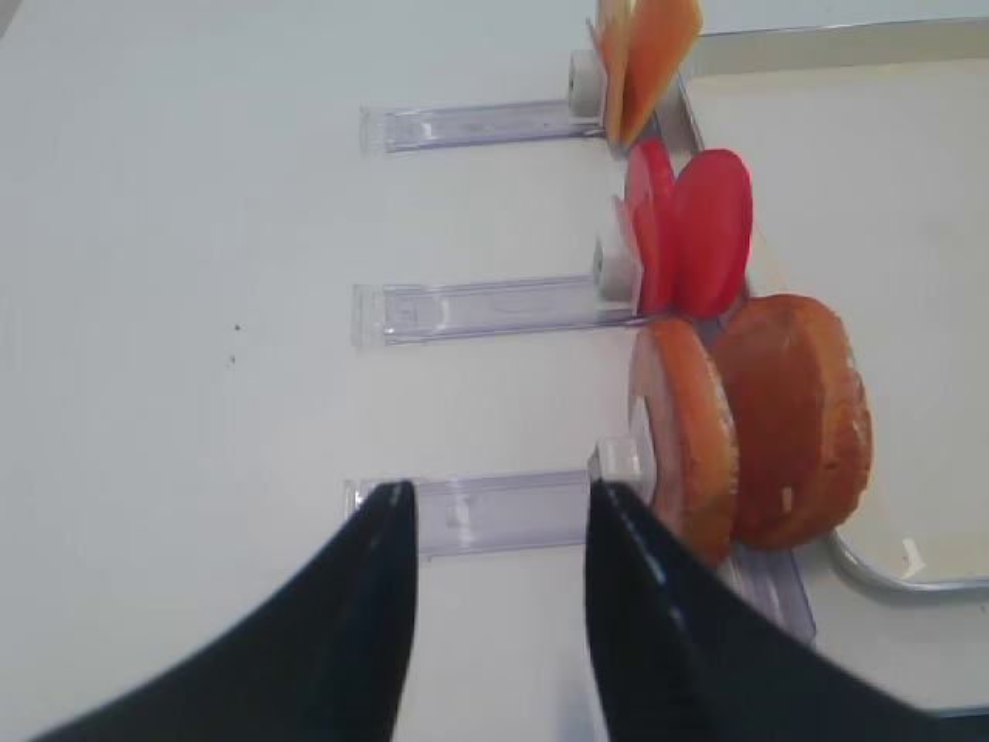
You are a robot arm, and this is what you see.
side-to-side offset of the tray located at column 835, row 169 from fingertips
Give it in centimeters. 20.0 centimeters right
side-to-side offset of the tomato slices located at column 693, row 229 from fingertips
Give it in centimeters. 9.2 centimeters right
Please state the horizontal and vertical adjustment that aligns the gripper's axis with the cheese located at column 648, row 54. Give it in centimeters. 8.7 centimeters right, 6.1 centimeters up
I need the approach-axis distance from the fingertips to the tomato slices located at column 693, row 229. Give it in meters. 0.241 meters
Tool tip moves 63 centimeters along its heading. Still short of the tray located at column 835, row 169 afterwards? No
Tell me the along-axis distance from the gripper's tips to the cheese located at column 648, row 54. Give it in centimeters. 34.8 centimeters
